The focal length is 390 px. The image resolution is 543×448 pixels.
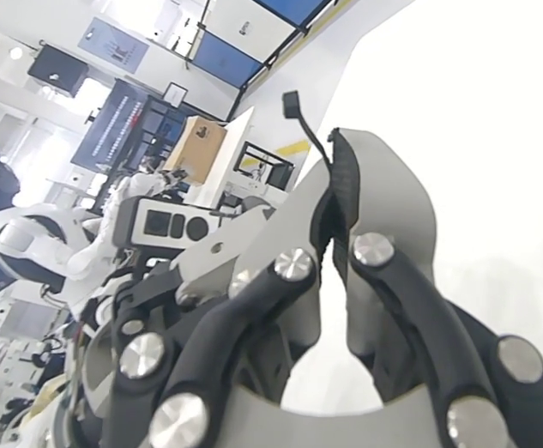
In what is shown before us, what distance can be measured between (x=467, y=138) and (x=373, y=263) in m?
0.27

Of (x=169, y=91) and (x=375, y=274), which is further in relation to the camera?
(x=169, y=91)

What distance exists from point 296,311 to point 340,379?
1.003 ft

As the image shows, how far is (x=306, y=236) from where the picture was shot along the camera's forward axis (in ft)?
0.33

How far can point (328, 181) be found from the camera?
0.11 metres

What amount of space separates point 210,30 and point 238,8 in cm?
59.6

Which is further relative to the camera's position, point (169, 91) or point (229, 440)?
point (169, 91)

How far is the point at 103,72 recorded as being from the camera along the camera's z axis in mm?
4391

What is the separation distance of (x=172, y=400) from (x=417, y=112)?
381mm

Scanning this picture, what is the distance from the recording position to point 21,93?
497.0 centimetres

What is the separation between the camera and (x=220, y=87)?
15.665 ft

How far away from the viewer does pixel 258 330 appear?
86 millimetres

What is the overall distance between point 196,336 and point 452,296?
23.6cm

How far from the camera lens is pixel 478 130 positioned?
286 millimetres

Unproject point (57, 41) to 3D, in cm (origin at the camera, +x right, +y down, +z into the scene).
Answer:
(-200.1, -179.5, 401.6)

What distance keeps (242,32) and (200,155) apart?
8.292ft

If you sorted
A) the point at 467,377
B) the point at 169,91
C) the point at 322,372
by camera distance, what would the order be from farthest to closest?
the point at 169,91, the point at 322,372, the point at 467,377

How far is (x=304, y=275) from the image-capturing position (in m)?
0.09

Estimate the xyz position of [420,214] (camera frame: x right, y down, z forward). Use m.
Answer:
(0.038, -0.002, 0.093)

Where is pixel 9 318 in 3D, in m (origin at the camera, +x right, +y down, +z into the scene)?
(-2.420, 0.828, 4.658)

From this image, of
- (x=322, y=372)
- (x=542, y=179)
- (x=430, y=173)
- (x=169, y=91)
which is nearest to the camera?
(x=542, y=179)

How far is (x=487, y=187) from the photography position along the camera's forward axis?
26.1 cm

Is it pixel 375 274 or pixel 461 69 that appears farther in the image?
pixel 461 69
